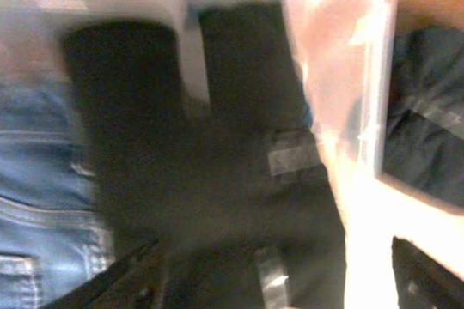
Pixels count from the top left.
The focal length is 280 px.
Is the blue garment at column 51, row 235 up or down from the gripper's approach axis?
It's down.
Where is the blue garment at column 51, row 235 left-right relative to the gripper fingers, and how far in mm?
Probably 128 millimeters to the left.
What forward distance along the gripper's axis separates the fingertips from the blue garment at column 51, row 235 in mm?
57 millimeters ahead.
